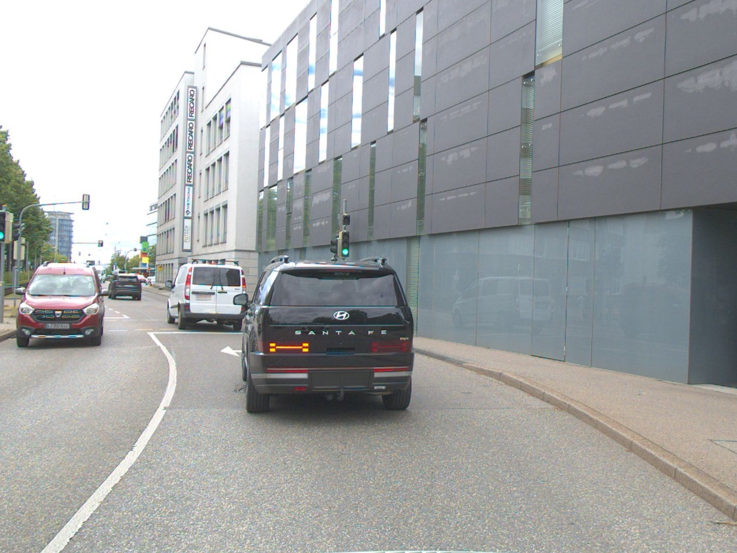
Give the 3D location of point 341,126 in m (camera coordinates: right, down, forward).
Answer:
(-1.04, -5.48, 28.88)

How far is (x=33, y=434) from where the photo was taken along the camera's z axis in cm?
767

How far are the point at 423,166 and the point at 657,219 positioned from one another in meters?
9.94

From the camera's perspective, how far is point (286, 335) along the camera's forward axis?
7531 millimetres

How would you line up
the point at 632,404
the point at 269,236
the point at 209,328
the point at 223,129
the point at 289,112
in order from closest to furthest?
the point at 632,404 → the point at 209,328 → the point at 289,112 → the point at 269,236 → the point at 223,129

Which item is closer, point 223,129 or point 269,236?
point 269,236

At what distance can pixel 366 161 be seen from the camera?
2606 cm

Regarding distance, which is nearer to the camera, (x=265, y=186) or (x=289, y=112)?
(x=289, y=112)

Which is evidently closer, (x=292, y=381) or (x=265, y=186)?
(x=292, y=381)

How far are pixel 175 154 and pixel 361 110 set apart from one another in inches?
2220

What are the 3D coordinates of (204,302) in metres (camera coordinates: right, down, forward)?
(-4.66, 0.71, 21.50)

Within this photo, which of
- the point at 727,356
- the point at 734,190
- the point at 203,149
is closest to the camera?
the point at 734,190

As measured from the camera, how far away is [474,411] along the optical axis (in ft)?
29.0

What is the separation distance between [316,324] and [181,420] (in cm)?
191

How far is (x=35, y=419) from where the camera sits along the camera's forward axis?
8.39 meters

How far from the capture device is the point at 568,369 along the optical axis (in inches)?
524

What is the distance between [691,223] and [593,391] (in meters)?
3.94

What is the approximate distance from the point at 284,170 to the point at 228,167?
17.3 m

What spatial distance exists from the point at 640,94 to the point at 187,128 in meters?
56.5

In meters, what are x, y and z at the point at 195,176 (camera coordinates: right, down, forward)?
(-15.04, -8.21, 65.56)

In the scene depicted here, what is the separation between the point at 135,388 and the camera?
1049 centimetres

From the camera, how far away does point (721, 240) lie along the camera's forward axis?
12.4 metres

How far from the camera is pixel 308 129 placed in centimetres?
3271
